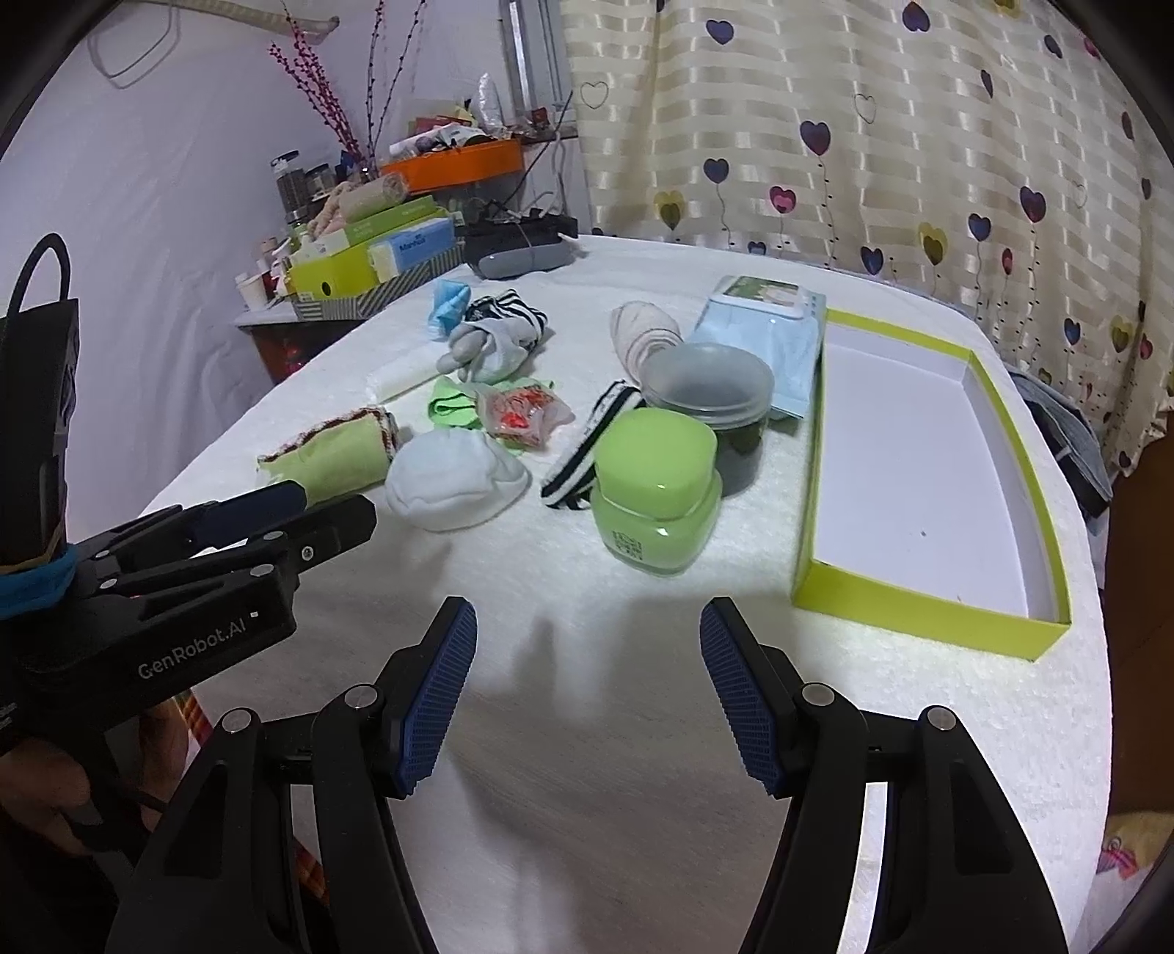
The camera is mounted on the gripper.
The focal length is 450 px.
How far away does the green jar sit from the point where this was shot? It's roughly 16.8 cm from the lens.
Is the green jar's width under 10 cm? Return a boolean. true
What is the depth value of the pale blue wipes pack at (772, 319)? It's roughly 24.6 cm from the lens.
